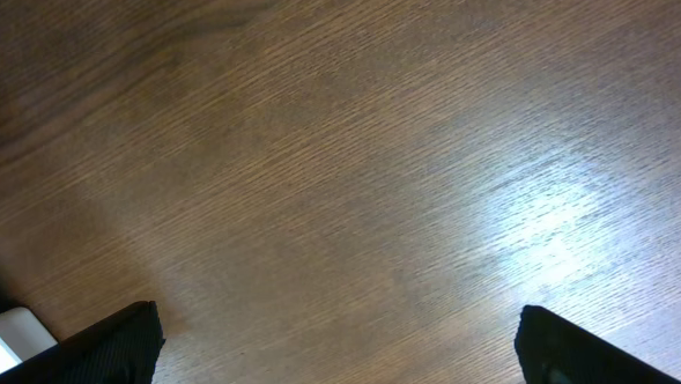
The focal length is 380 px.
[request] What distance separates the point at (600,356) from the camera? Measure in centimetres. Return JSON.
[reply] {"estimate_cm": 6.8}
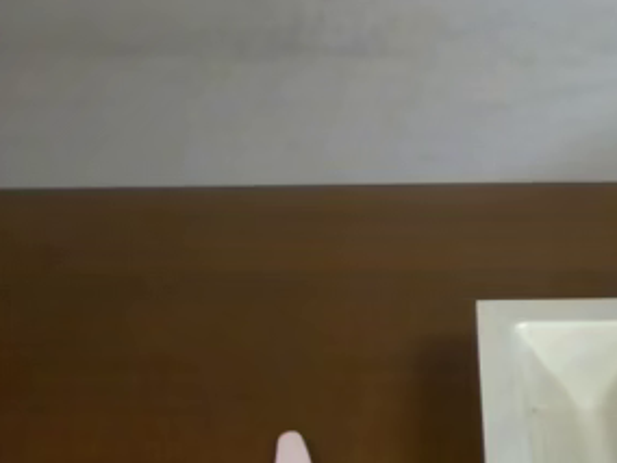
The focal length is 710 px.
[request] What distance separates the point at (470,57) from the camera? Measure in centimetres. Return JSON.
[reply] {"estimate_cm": 56.2}
